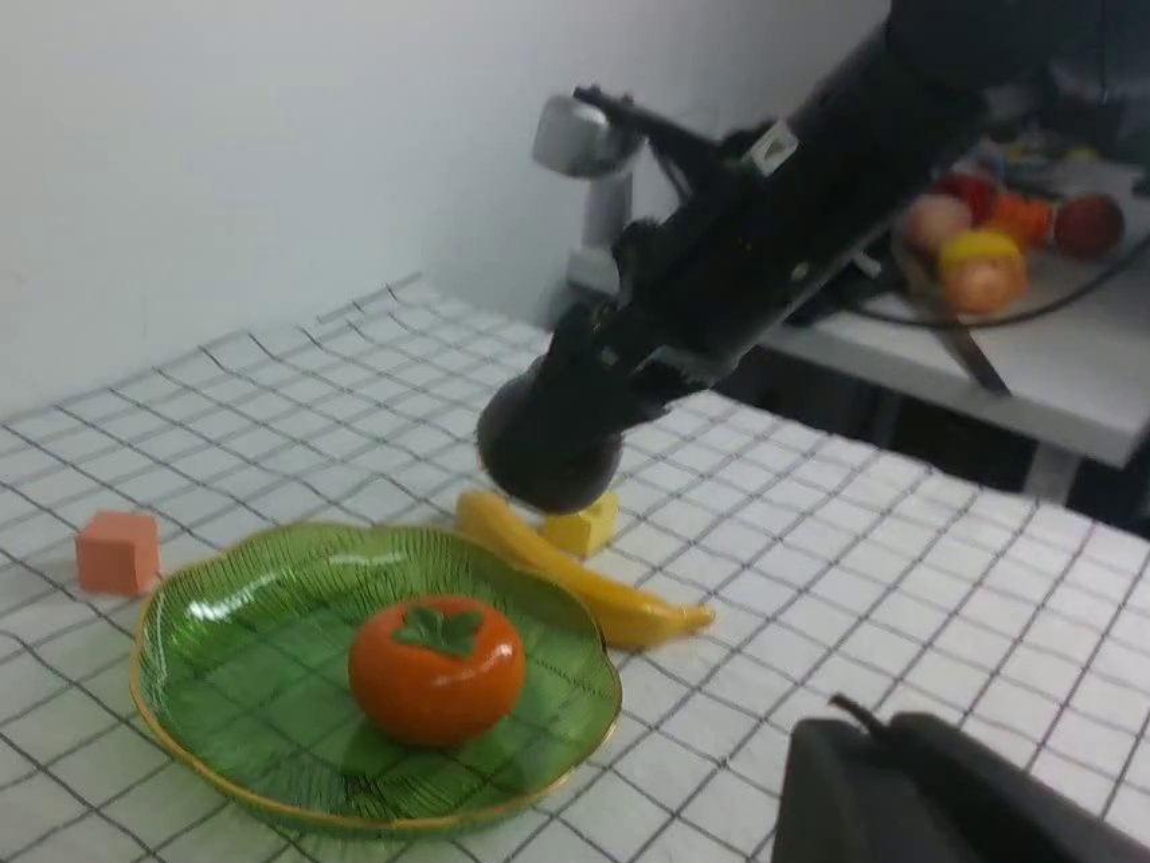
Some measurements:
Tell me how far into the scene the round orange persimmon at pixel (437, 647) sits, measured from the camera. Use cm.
It's 58.7 cm away.

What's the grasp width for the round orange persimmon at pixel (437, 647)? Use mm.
Close to 87 mm.

